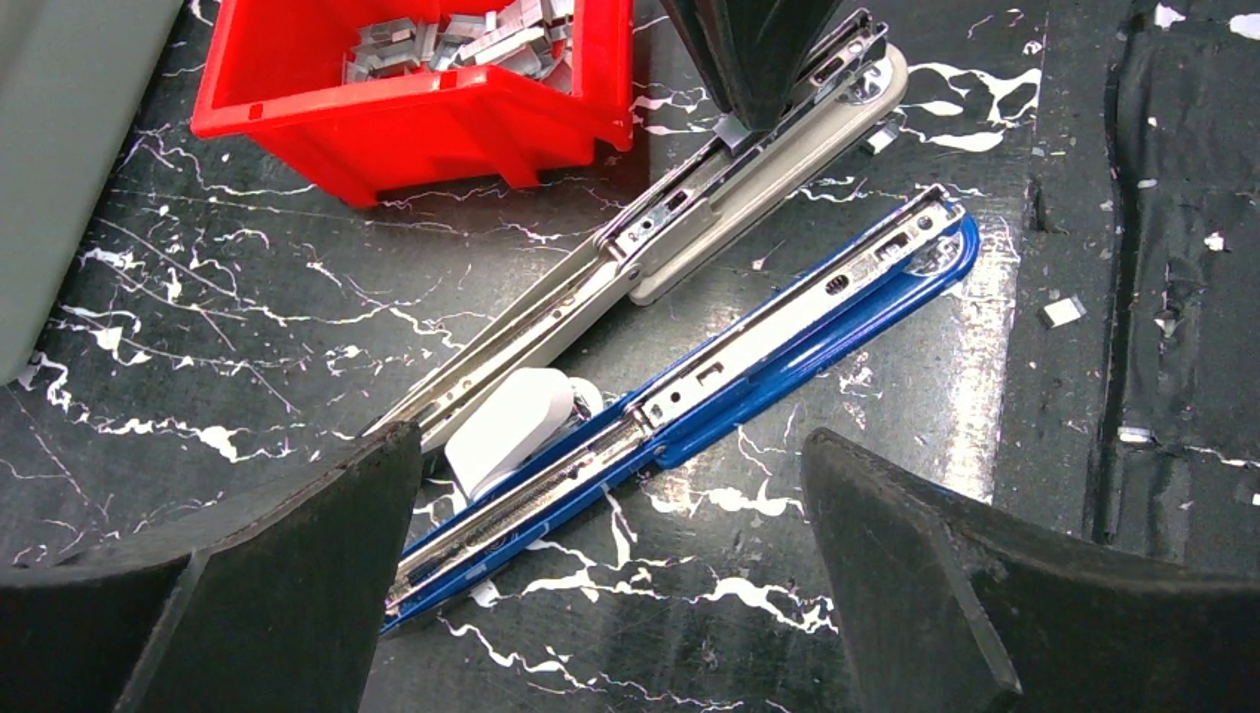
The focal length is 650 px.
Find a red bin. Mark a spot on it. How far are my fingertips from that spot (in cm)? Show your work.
Where the fingertips would meet: at (607, 439), depth ≈ 14.9 cm
Red bin: at (427, 127), depth ≈ 26.6 cm
Forward = object depth - fingertip depth = 26.6 - 14.9 = 11.7 cm
Right of the fingertips ≈ -7.7 cm
Down from the fingertips ≈ -11.6 cm
Total distance = √(forward² + right² + down²) = √(11.7² + (-7.7)² + (-11.6)²) = 18.2 cm
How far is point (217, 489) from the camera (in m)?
0.315
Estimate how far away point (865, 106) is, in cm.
26.6
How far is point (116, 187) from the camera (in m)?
0.391
